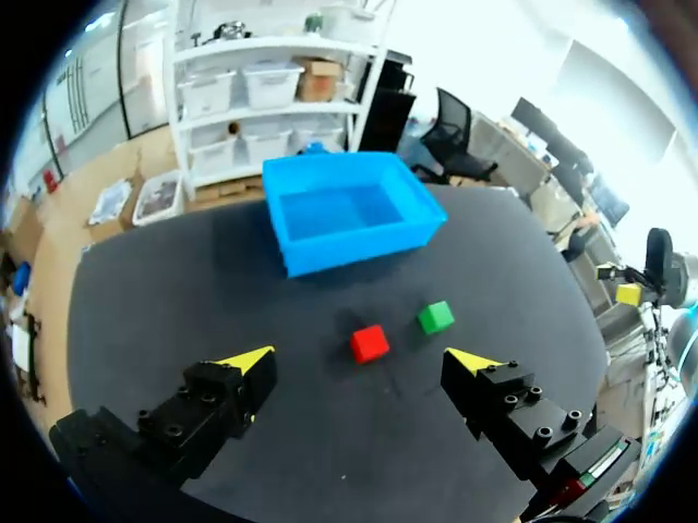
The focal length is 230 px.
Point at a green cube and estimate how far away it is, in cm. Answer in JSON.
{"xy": [435, 318], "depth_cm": 26.1}
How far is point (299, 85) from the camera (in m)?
0.97
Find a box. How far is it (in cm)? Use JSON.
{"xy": [346, 208], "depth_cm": 36.6}
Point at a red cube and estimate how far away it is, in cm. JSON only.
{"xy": [370, 344], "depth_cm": 22.6}
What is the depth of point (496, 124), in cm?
171.8
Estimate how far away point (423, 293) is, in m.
0.31
